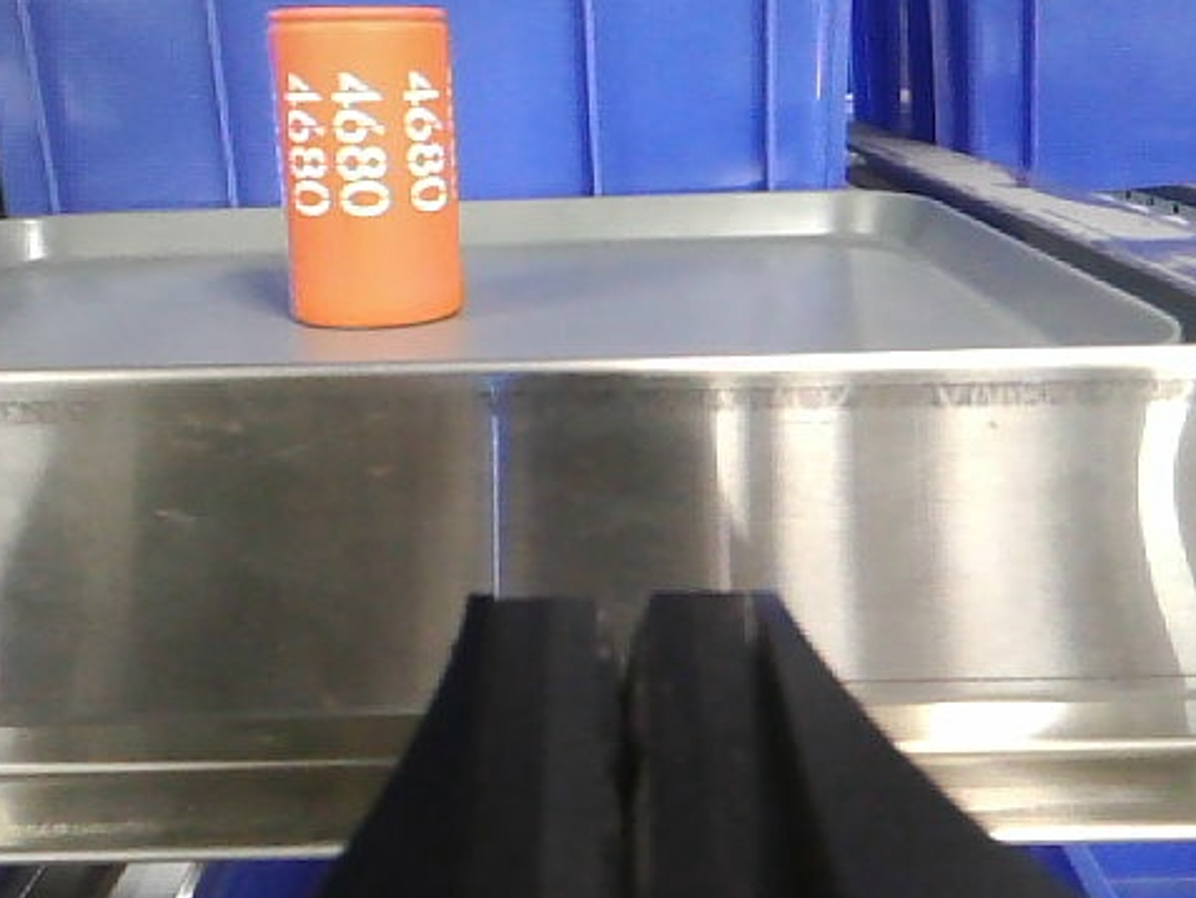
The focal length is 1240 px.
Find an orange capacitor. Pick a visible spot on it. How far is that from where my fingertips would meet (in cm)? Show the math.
Where the fingertips would meet: pixel (608, 648), depth ≈ 12.0 cm
Orange capacitor: pixel (362, 73), depth ≈ 30.9 cm
Forward = object depth - fingertip depth = 30.9 - 12.0 = 18.9 cm
Right of the fingertips ≈ -6.1 cm
Down from the fingertips ≈ -9.6 cm
Total distance = √(forward² + right² + down²) = √(18.9² + (-6.1)² + (-9.6)²) = 22.1 cm
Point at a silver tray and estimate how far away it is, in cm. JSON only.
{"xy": [26, 279], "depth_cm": 42.1}
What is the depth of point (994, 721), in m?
0.209
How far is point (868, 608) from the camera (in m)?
0.209
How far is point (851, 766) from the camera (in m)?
0.091
